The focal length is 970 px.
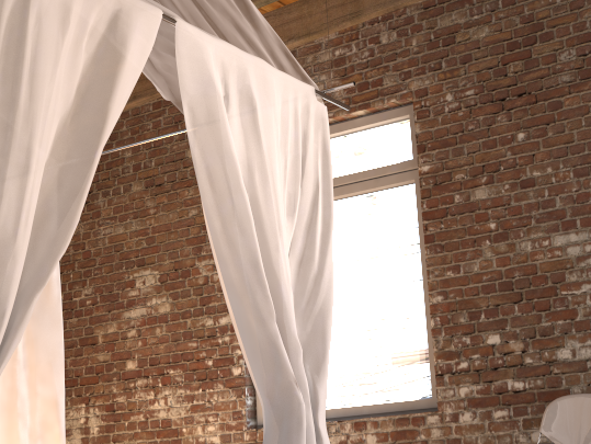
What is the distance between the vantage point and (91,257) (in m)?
6.88

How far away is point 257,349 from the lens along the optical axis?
130 inches

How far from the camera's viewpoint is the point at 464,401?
16.8ft

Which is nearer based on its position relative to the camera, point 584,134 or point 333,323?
point 584,134

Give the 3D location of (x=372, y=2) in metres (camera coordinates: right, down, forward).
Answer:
(0.46, -1.32, 5.80)

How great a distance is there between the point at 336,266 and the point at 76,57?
10.7 ft

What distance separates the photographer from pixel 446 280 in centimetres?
529

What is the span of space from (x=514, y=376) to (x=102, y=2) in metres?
3.08

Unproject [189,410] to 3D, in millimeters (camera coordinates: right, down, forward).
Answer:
(-652, 1182, 6174)

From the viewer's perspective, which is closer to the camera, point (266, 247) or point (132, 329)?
point (266, 247)

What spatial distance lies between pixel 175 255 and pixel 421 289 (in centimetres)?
178

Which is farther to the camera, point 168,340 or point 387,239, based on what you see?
point 168,340

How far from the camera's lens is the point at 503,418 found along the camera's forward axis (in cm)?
497

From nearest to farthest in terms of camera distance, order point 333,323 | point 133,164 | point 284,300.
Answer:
1. point 284,300
2. point 333,323
3. point 133,164

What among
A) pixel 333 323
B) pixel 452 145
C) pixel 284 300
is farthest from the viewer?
pixel 333 323

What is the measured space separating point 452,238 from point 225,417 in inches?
72.1

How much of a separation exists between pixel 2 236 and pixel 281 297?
1134 mm

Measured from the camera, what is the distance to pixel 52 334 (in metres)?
4.49

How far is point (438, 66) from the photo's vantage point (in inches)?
218

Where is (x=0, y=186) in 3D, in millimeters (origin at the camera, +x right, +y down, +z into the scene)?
(-709, -85, 2453)

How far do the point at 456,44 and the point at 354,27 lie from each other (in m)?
0.72

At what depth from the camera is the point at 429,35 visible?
5.60m

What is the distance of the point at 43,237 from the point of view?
8.49 feet
